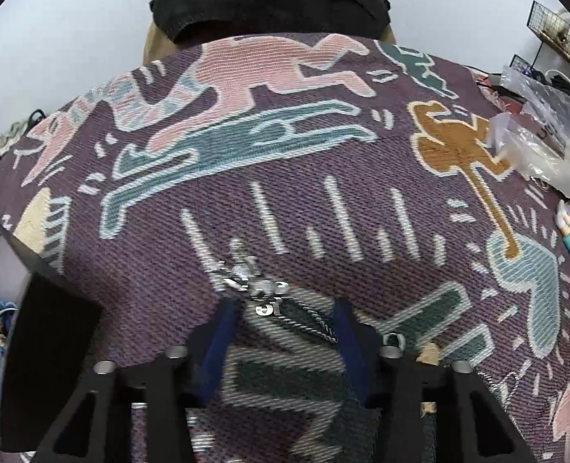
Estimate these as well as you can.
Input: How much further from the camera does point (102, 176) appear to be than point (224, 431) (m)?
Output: 0.081 m
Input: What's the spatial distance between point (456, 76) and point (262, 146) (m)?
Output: 0.356 m
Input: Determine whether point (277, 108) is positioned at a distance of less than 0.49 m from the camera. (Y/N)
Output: Y
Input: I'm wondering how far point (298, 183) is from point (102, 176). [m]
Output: 0.168 m
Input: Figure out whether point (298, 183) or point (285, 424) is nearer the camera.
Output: point (285, 424)
